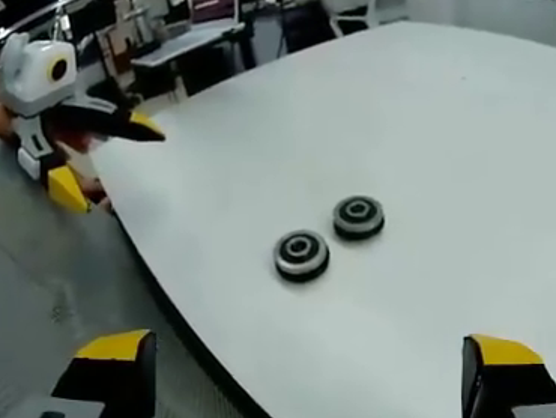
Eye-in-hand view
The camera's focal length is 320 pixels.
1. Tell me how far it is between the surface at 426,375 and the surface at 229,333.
13.8 centimetres
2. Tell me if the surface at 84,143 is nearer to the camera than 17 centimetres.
No
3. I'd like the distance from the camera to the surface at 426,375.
16.3 centimetres
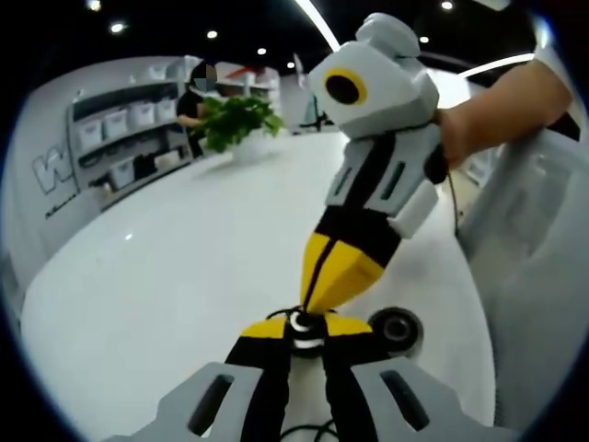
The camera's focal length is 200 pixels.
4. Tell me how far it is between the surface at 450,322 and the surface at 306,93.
518.8 centimetres
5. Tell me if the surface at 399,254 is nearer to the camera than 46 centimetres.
Yes
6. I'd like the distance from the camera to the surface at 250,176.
53.6 centimetres
